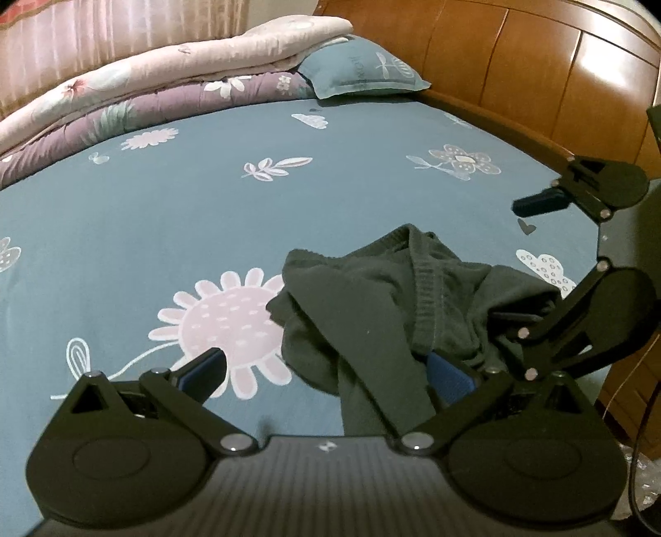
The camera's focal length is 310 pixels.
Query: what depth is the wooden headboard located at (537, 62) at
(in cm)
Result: 53.8 centimetres
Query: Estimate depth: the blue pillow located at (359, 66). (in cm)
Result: 75.9 centimetres
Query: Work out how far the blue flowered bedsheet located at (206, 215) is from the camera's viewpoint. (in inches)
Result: 14.2 inches
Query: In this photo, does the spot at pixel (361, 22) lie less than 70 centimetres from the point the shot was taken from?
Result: no
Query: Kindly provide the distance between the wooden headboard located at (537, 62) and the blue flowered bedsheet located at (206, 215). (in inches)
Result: 36.0 inches
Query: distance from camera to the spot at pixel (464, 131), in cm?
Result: 73.3 centimetres
